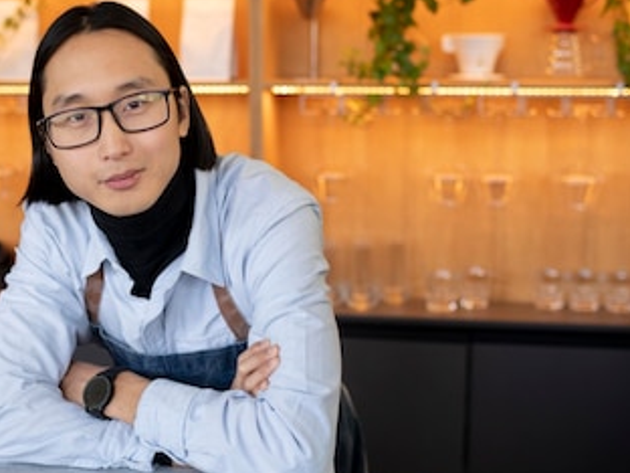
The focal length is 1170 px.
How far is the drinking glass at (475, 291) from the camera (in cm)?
385.9
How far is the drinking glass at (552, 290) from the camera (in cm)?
380.7
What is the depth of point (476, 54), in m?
3.645
